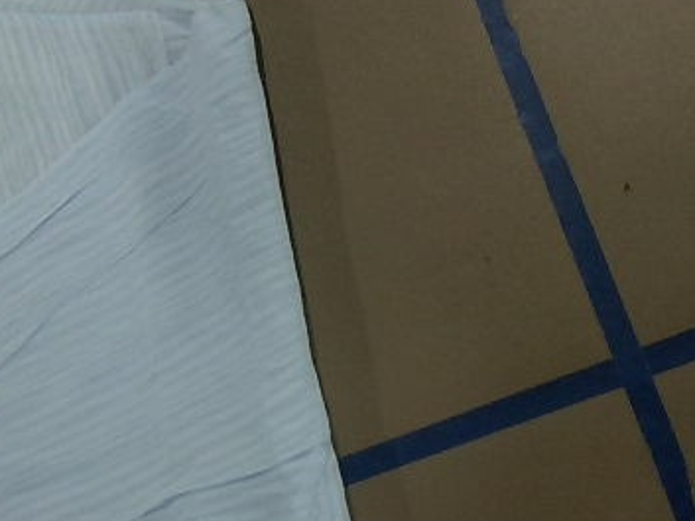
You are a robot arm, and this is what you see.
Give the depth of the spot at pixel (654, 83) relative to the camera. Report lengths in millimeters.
about 302 mm

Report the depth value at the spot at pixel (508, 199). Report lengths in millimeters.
about 317 mm

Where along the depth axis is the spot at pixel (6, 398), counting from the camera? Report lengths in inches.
about 15 in

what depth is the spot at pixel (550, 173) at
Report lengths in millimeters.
about 312 mm

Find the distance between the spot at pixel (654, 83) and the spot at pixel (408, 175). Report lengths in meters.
about 0.09 m

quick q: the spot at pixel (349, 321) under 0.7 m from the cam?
yes

